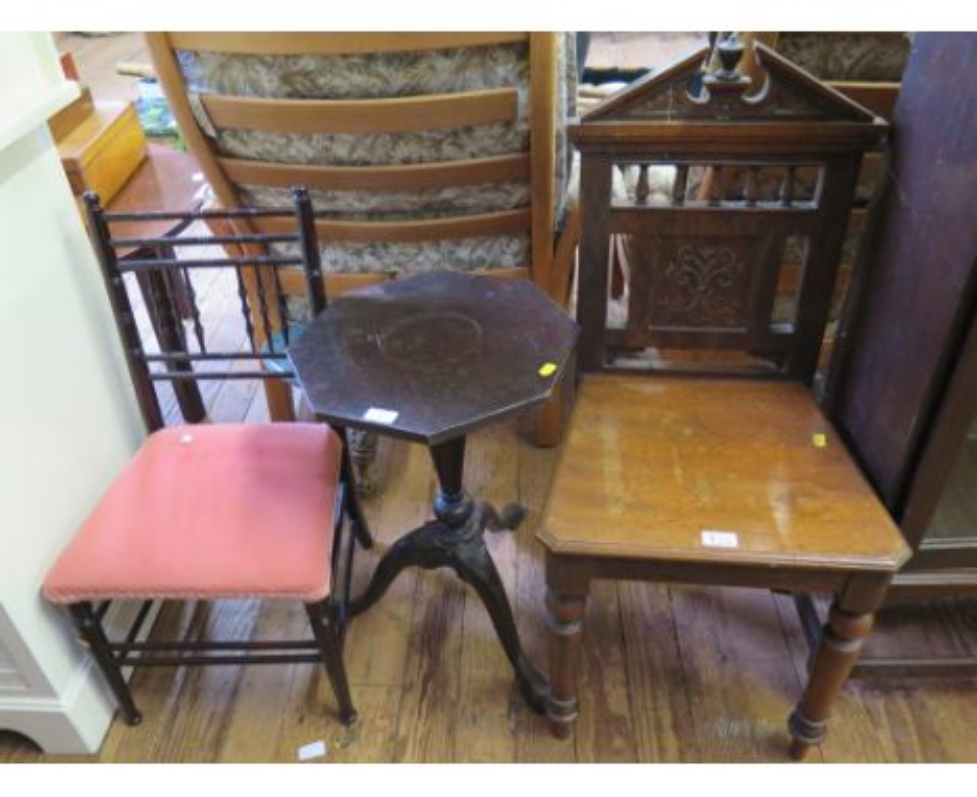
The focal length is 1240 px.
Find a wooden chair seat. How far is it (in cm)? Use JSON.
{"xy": [712, 478], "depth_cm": 155.2}
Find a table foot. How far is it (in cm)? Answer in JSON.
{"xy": [472, 572], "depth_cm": 173.6}
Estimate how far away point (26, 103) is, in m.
1.487
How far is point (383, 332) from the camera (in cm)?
158.7
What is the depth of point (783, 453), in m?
1.589
